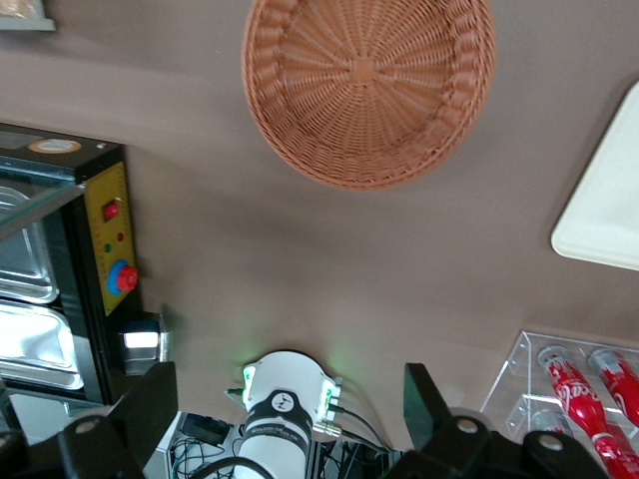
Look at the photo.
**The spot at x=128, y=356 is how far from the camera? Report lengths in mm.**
722 millimeters

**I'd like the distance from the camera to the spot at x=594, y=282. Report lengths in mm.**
619 millimeters

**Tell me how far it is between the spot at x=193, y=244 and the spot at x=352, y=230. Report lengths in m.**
0.276 meters

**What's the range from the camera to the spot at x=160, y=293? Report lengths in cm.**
72.7 centimeters

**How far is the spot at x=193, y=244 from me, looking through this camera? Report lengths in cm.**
66.5 centimeters

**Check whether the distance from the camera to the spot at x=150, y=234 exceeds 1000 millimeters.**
nope

